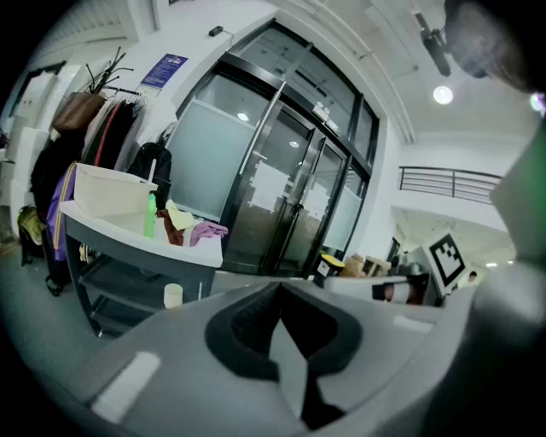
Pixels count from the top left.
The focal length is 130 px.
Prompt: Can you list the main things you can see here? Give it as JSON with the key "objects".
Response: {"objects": ["gripper", "cart", "white bin", "green bottle", "cloths", "hanging clothes", "glass doors", "blue poster", "cardboard boxes", "black and white square marker", "railing", "ceiling light"]}

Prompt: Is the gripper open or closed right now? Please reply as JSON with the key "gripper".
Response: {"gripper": "open"}

Prompt: From the camera, how far is the point at (212, 239)? A rough figure will do.
Response: roughly 0.6 m

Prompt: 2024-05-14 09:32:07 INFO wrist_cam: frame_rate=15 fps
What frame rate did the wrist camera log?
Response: The wrist camera logged a frame rate of 15 fps.

Prompt: Tell me the distance from the viewpoint to the purple towel at (207, 231). A rough figure will do.
Response: roughly 0.6 m

Prompt: Compute the depth of the point at (368, 240) in camera coordinates. A rough figure will do.
Response: roughly 2.6 m

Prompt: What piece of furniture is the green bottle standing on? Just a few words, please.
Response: On the grey cart

